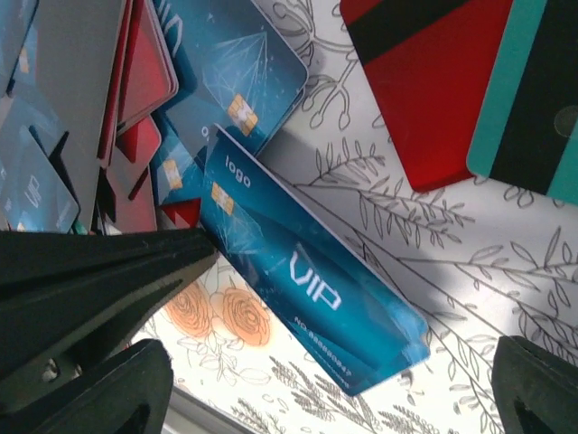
### More than 5 centimetres between the camera and the red striped card near (430, 91)? Reply YES or NO.
YES.

### What's the range from the camera to the spot at (253, 369), in cm? Leave out the unit.
17.1

### What's the depth to the spot at (193, 287), in cm? Leave out the unit.
18.0

### depth from camera for the spot at (517, 60)
I need it in cm. Leave out the unit.
7.4

### Relative to the camera, is the spot at (427, 38) nearer than the spot at (235, 132)? Reply YES or NO.
YES.

### Find the real distance, not the image one, between the spot at (517, 60) and the red striped card near (430, 91). I need it in cm. Leave out the unit.
2.0

### The spot at (577, 72) — depth, in cm? Leave out the unit.
6.8

### From this vantage point, how far off is the spot at (492, 132), in cm? Leave out the unit.
8.1

